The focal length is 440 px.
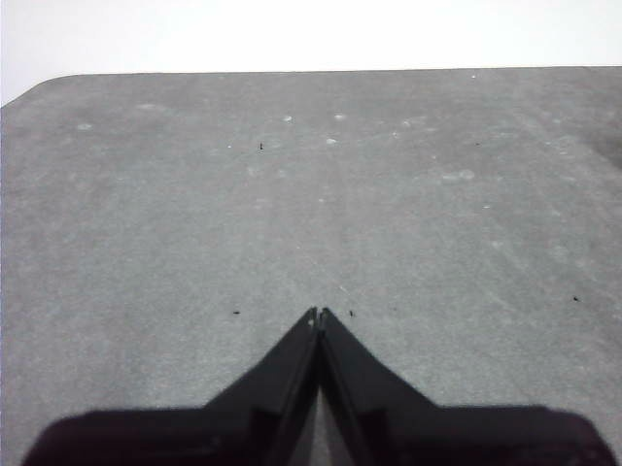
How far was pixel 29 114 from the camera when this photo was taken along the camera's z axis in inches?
21.77

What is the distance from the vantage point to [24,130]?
50.9cm

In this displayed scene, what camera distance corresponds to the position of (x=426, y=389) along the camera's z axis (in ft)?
0.752

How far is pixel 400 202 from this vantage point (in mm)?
381

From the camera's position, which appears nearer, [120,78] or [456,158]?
[456,158]

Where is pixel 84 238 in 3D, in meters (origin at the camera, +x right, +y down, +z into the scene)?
(-0.177, 0.004, 0.336)

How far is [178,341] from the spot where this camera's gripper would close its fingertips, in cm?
15.0

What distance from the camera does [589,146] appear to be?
47.8 cm

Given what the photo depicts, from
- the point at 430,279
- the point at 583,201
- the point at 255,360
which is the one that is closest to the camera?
the point at 255,360

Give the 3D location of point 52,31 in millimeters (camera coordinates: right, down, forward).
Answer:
(-390, -298, 649)

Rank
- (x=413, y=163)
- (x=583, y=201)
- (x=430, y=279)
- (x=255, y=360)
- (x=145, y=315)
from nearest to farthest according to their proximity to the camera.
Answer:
(x=255, y=360)
(x=145, y=315)
(x=430, y=279)
(x=583, y=201)
(x=413, y=163)

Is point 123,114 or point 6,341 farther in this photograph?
point 123,114

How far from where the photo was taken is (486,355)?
0.247 meters

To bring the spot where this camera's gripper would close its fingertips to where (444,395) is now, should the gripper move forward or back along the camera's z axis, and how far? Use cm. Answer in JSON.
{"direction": "forward", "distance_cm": 9.4}

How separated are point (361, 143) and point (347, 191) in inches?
4.24

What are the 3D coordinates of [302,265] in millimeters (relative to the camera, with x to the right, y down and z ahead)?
(-11, 23, 311)

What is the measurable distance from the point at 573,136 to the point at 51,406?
0.539 m

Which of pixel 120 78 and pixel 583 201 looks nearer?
pixel 583 201

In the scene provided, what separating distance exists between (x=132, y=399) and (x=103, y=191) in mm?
231

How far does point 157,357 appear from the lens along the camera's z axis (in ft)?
0.803

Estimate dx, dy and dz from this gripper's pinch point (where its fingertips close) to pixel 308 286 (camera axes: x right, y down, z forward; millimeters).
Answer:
(-6, 9, 160)

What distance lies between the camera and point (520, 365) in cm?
24.2

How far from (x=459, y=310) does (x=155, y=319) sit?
7.36 inches

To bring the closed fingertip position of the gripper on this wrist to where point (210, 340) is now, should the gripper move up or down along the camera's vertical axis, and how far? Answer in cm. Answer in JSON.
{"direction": "down", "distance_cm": 3.5}

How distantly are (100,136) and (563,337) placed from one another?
1.582 ft

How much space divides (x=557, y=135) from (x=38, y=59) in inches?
28.73

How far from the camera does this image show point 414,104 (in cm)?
58.2
